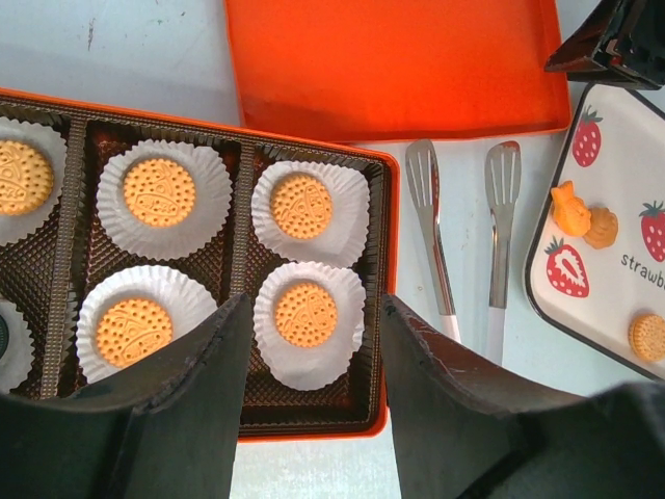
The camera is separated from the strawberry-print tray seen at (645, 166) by 48.5 cm.
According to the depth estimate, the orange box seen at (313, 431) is 30.2 cm from the camera.
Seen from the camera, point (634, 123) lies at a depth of 48.1 cm.
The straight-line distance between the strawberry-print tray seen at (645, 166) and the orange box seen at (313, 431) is 44.8 cm.
